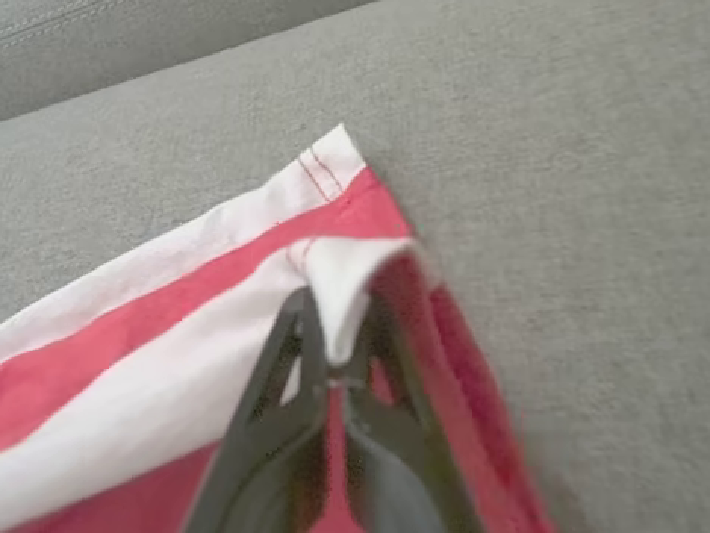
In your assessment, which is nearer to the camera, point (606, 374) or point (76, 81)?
point (606, 374)

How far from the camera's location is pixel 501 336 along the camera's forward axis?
0.625ft

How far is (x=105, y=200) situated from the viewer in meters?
0.28

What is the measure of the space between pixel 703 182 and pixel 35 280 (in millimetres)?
219

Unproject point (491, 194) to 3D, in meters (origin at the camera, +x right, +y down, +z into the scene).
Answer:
(0.039, -0.021, 0.215)

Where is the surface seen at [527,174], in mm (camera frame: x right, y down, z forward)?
(49, -26, 214)

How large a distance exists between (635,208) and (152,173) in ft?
0.56

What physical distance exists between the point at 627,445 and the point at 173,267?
0.14 meters

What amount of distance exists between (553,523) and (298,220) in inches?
4.35

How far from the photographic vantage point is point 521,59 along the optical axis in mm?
243

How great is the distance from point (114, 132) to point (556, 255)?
0.639ft

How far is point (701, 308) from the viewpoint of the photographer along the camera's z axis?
0.582 feet

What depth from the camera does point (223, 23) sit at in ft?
1.41

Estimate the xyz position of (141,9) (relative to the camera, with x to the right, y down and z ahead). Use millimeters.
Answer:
(-126, -152, 434)

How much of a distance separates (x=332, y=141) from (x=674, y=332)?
0.12 meters

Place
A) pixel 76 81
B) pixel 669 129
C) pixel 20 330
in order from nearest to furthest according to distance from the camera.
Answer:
pixel 669 129 → pixel 20 330 → pixel 76 81

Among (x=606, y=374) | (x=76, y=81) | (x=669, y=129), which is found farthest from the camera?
(x=76, y=81)

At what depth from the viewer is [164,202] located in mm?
263

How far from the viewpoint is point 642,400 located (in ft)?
0.56

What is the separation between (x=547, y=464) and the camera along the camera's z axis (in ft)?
0.56

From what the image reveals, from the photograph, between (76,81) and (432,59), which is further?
(76,81)

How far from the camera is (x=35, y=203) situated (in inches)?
11.59

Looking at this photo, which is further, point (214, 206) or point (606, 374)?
point (214, 206)
